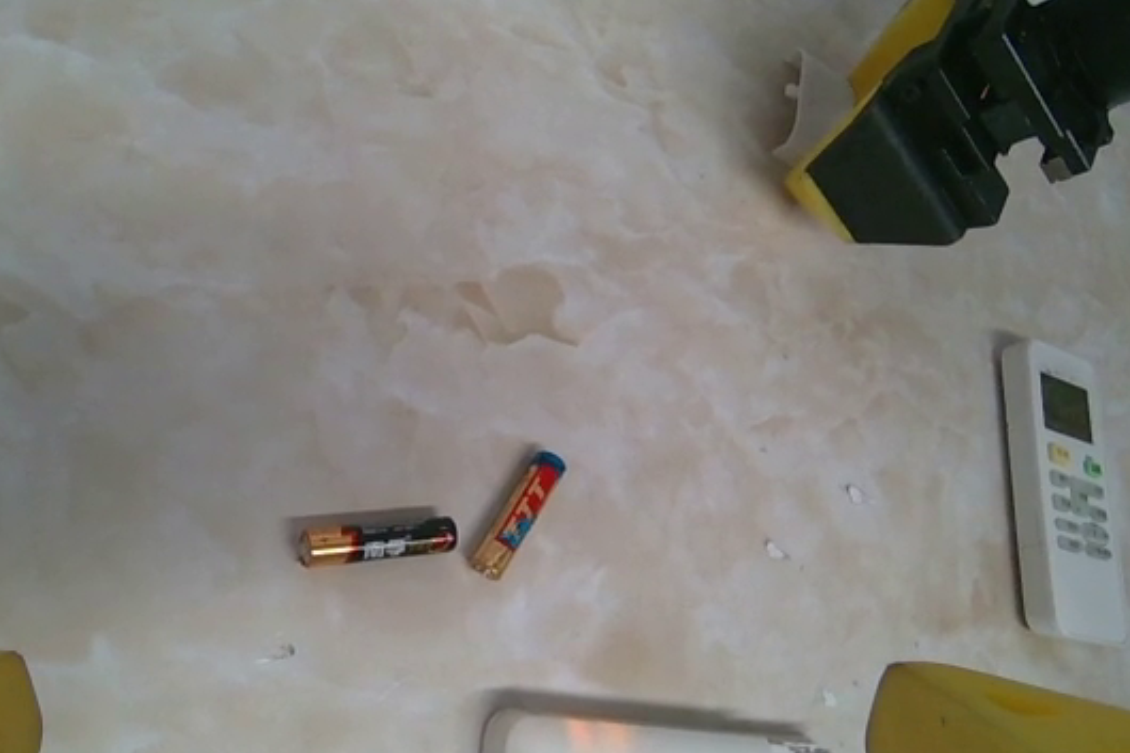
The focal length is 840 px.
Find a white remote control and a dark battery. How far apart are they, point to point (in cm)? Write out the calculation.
White remote control: at (1069, 513), depth ≈ 35.6 cm
Dark battery: at (344, 545), depth ≈ 21.8 cm
Difference in the image plane ≈ 29.4 cm
Depth difference = 35.6 − 21.8 = 13.8 cm
Straight-line distance = √(difference in the image plane² + depth difference²) = √(29.4² + 13.8²) = 32.5 cm
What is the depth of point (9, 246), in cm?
20.7
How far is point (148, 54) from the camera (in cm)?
23.5
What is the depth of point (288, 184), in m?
0.245
